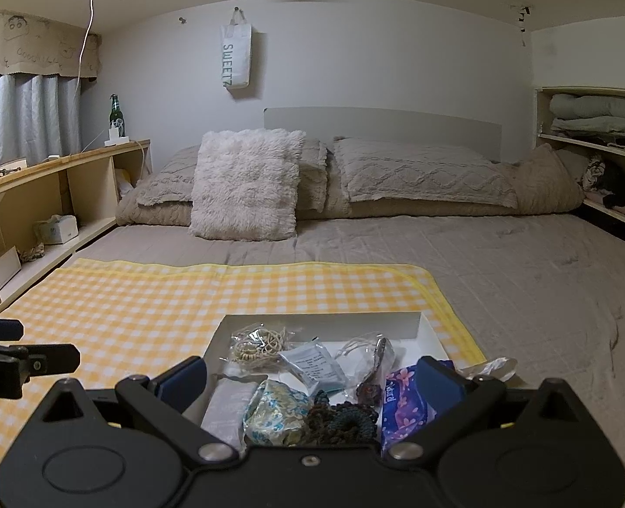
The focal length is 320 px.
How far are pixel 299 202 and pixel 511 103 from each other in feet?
4.184

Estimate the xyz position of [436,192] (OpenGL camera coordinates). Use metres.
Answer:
(0.456, 0.234, -1.133)

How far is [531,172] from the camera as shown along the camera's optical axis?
1224mm

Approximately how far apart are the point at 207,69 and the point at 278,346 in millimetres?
1357

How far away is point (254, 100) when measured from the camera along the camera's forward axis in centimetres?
135.1

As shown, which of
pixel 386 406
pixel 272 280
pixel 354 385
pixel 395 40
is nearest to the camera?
pixel 386 406

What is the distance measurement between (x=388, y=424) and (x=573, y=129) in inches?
65.06

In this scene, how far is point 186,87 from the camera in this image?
4.275ft

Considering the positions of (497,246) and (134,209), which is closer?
(497,246)

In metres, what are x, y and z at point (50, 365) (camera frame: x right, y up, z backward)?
(-0.161, -0.064, -0.142)

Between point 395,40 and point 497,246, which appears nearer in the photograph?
point 497,246

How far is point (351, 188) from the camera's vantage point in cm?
113.2

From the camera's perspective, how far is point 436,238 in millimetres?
957

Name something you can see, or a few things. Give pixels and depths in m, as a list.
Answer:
- fluffy white cushion [245,185]: 0.980 m
- patterned pouch [278,414]: 0.315 m
- yellow checked cloth [140,306]: 0.631 m
- dark scrunchie [341,420]: 0.292 m
- shallow white box [319,323]: 0.511 m
- blue floral tissue pack [402,404]: 0.324 m

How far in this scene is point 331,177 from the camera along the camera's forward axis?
1196 millimetres

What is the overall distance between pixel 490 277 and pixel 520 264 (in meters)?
0.147

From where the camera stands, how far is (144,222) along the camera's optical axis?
3.684ft

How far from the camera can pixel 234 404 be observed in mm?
353
